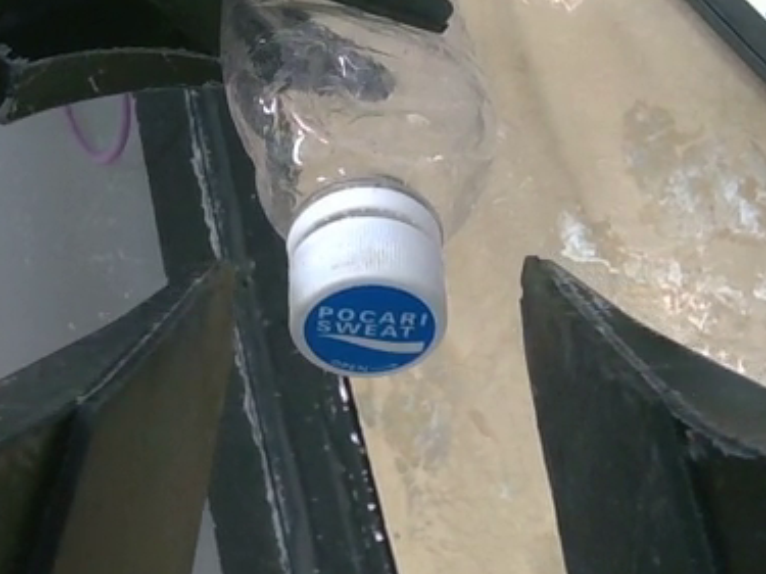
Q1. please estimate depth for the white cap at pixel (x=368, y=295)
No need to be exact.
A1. roughly 141 mm

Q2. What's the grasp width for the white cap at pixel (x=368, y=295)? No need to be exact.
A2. roughly 29 mm

